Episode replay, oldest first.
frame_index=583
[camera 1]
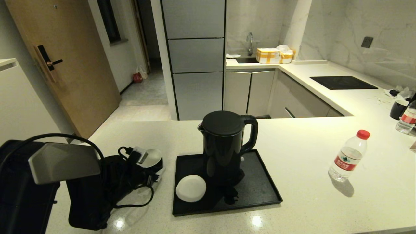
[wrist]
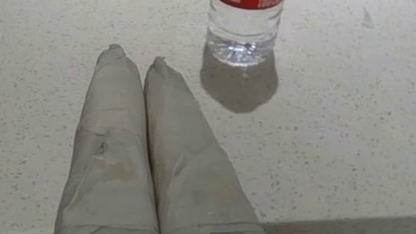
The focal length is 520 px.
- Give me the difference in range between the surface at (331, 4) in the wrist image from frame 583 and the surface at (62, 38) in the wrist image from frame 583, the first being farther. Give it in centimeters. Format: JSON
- {"estimate_cm": 7.3}
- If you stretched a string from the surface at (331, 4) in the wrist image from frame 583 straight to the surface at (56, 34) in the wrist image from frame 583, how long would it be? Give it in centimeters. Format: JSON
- {"estimate_cm": 28.0}
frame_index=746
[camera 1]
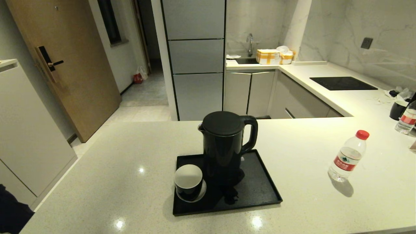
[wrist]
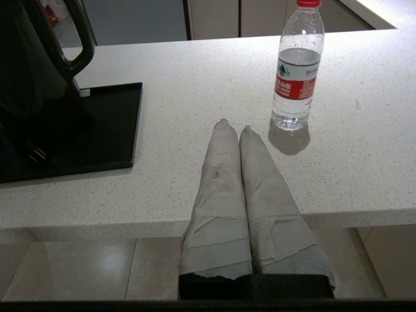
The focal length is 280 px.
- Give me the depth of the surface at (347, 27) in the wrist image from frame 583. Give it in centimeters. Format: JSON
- {"estimate_cm": 53.1}
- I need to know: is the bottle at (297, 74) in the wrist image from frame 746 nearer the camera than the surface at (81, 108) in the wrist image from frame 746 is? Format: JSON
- {"estimate": true}
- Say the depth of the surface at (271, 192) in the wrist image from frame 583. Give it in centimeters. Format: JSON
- {"estimate_cm": 38.2}
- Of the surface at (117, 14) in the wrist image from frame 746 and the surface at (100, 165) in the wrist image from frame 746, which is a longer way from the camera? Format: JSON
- {"estimate": "surface at (117, 14) in the wrist image from frame 746"}
